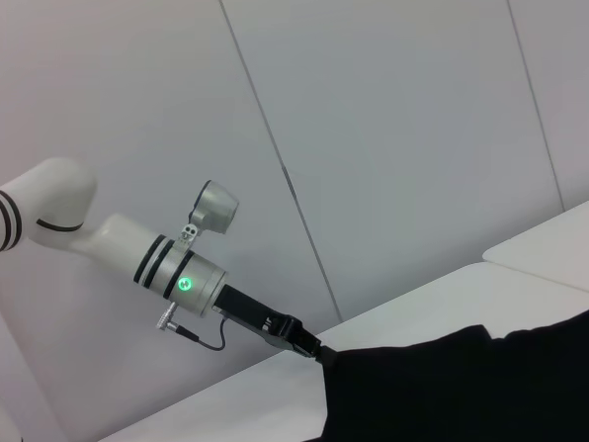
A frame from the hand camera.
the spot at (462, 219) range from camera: 35.7 in
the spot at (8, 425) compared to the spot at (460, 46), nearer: the spot at (460, 46)
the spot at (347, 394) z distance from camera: 24.8 in
